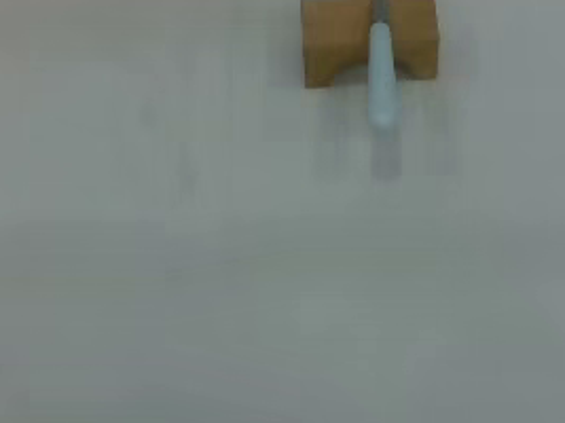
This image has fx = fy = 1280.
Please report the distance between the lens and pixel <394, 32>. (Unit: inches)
Maybe 23 inches.

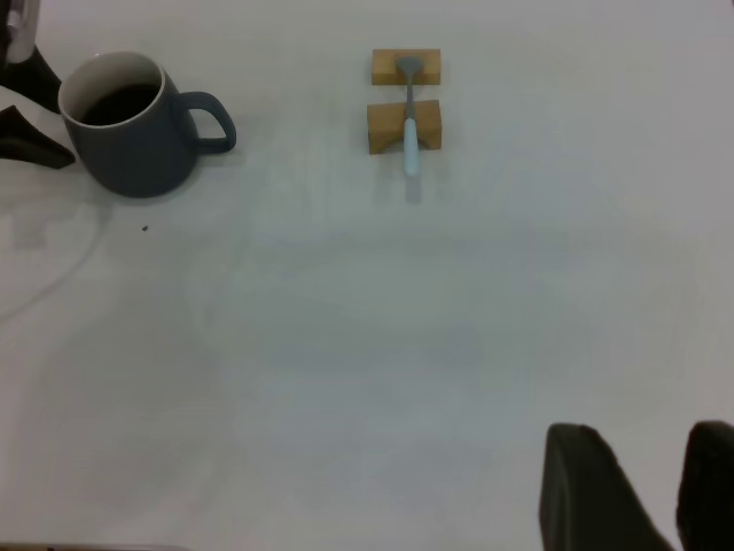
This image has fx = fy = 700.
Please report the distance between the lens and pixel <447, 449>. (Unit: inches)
Maybe 18 inches.

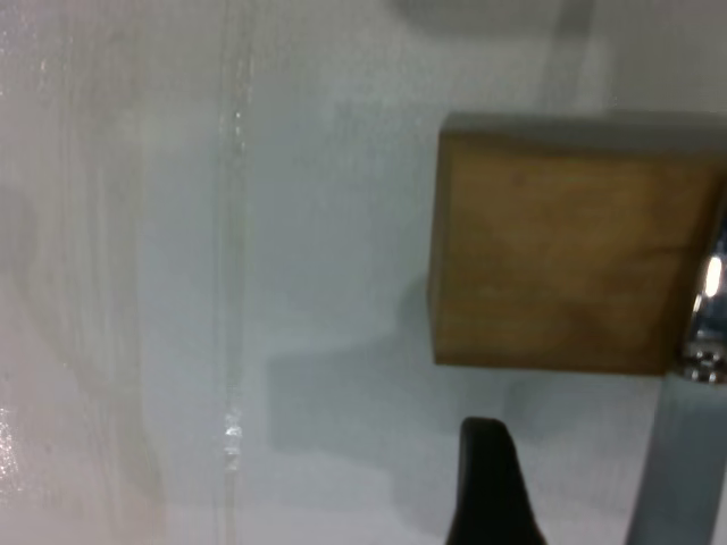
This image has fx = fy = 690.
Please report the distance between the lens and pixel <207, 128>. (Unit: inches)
Maybe 5 inches.

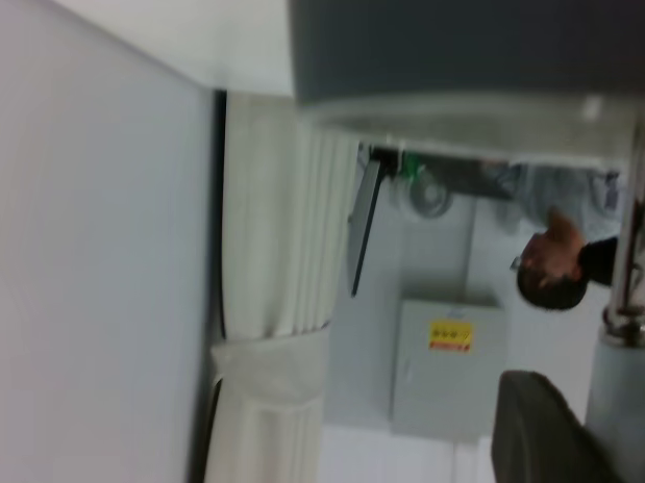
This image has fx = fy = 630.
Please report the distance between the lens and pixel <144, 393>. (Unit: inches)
Maybe 27 inches.

